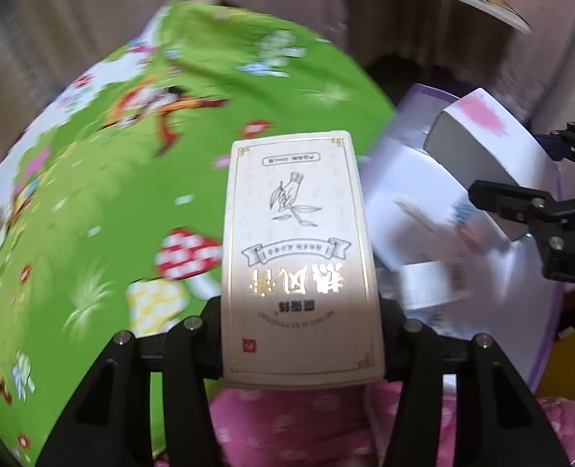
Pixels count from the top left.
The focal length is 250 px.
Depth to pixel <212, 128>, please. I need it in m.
About 0.265 m.
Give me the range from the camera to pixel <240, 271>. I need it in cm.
Roughly 8.3 cm from the viewpoint.
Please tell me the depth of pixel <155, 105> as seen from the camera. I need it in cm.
I'd say 30.8 cm.
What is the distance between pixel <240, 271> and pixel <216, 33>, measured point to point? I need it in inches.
I'd say 15.5 in.
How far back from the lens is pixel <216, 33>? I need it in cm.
That's 29.2 cm.
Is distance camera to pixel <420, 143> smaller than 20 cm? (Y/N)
N
